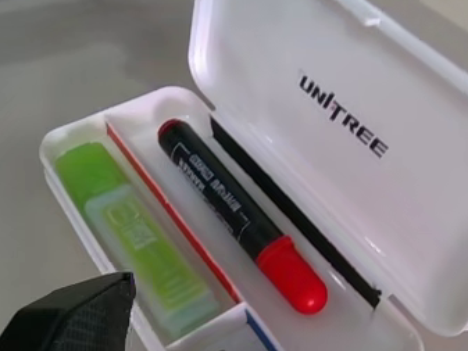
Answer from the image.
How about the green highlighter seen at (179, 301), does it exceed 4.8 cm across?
No
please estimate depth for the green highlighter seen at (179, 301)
23.5 cm
